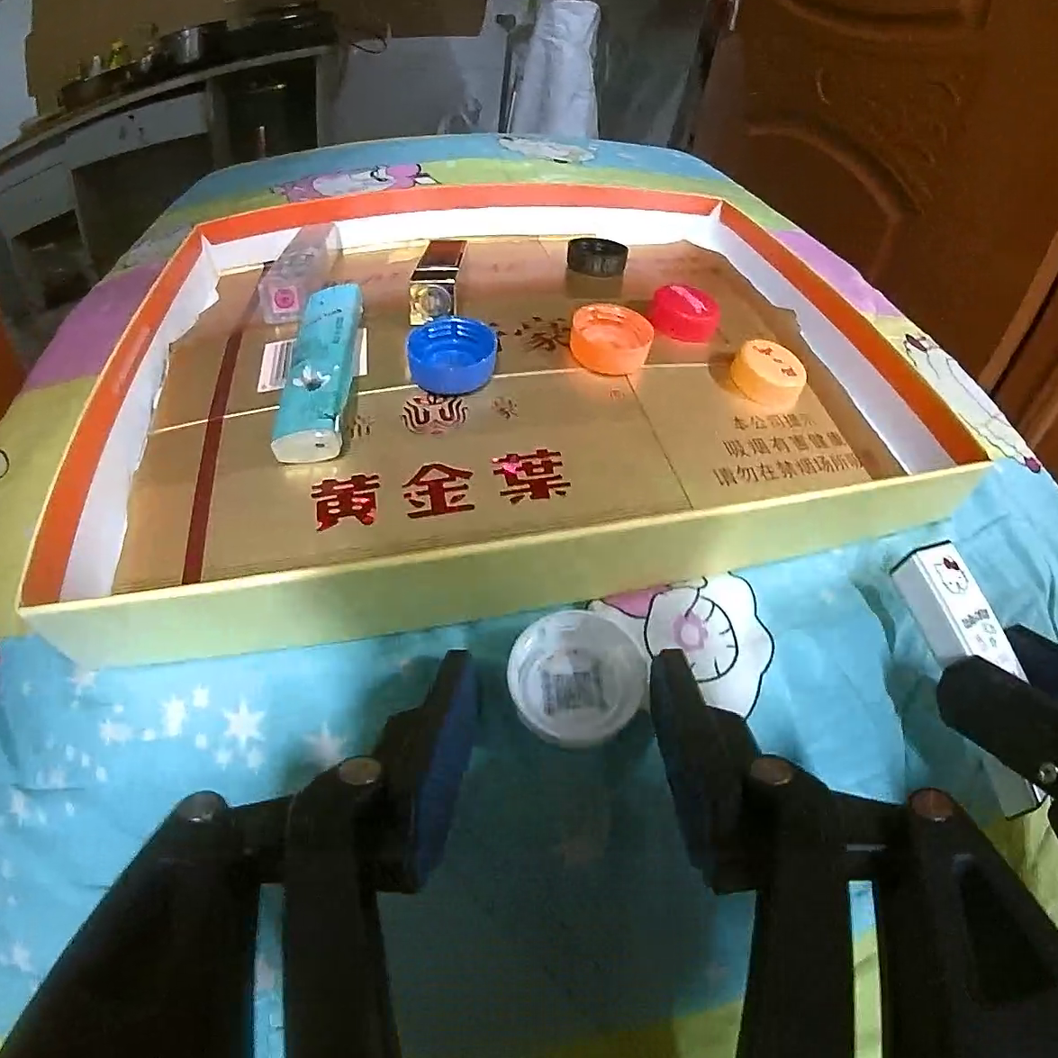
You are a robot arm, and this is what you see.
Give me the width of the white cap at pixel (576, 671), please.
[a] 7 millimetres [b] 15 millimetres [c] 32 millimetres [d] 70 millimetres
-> c
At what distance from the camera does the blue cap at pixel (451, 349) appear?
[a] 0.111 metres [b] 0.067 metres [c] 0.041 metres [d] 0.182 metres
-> d
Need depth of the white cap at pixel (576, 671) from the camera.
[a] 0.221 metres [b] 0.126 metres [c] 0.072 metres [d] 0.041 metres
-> b
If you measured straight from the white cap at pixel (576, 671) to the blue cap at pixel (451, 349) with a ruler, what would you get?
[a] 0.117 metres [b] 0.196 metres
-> a
